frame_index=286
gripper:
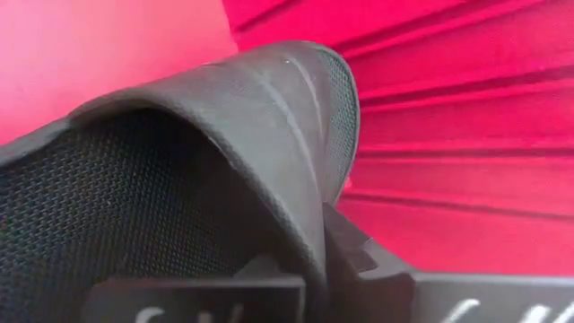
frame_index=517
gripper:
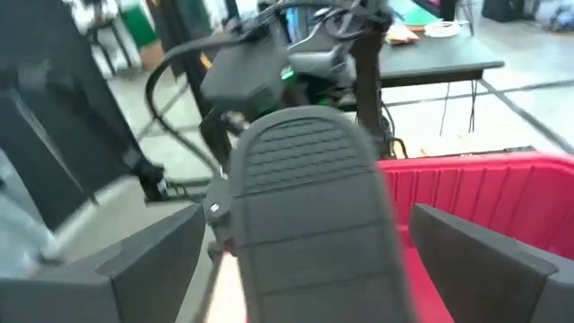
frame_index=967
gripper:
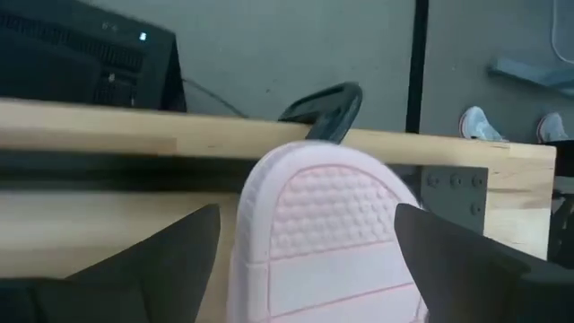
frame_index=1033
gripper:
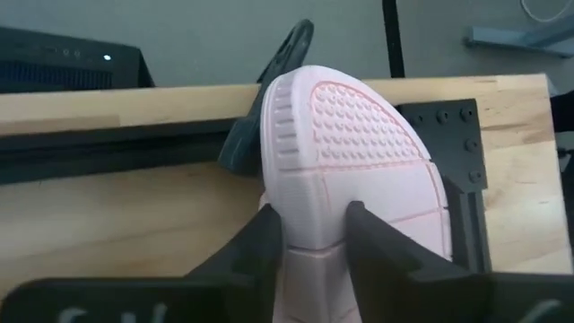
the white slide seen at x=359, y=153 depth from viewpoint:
114 mm.
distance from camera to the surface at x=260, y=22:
1019 mm.
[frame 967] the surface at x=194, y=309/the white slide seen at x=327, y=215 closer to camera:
The surface at x=194, y=309.
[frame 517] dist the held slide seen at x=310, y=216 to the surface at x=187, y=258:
40 mm.
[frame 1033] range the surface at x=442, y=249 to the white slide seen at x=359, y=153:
66 mm.
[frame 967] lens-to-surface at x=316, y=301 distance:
116 mm.
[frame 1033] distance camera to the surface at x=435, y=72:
1265 mm.
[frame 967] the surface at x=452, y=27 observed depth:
1240 mm.
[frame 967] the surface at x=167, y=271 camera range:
66 mm.
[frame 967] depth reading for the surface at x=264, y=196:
106 mm.
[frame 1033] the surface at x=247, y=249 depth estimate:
68 mm.
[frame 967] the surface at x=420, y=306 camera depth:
134 mm.
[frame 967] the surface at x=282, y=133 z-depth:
169 mm.
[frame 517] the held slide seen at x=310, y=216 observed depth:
91 mm.
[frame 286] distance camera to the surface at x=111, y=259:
102 mm.
